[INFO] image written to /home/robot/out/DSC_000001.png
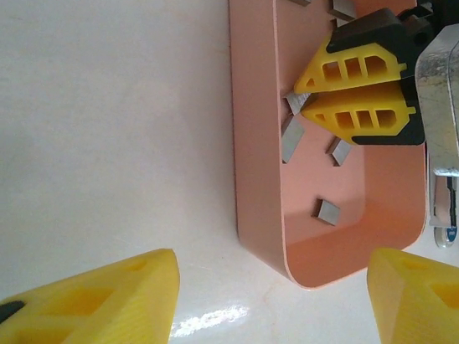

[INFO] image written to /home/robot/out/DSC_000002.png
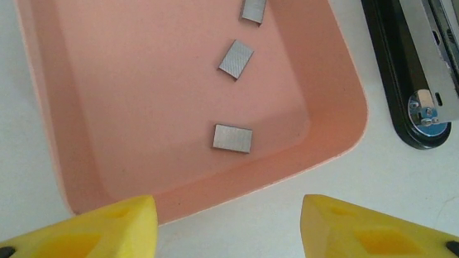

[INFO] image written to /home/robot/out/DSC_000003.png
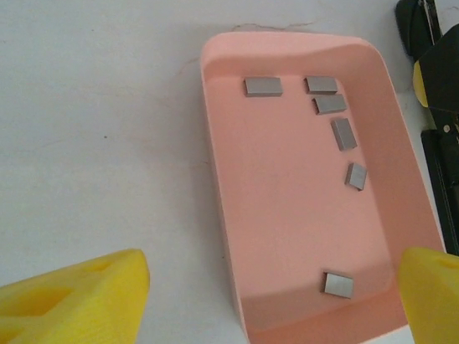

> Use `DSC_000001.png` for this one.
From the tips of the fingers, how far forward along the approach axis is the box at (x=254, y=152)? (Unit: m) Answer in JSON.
{"answer_m": 0.066}
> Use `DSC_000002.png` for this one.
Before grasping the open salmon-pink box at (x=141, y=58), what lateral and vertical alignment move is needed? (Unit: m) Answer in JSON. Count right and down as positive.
{"right_m": -0.045, "down_m": -0.013}
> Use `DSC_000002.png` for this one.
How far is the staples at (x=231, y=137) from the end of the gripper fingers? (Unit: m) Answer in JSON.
{"answer_m": 0.074}
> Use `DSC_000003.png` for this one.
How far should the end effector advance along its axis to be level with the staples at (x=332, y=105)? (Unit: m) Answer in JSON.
{"answer_m": 0.166}
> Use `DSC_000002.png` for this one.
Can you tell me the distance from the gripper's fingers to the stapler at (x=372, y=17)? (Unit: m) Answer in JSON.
{"answer_m": 0.167}
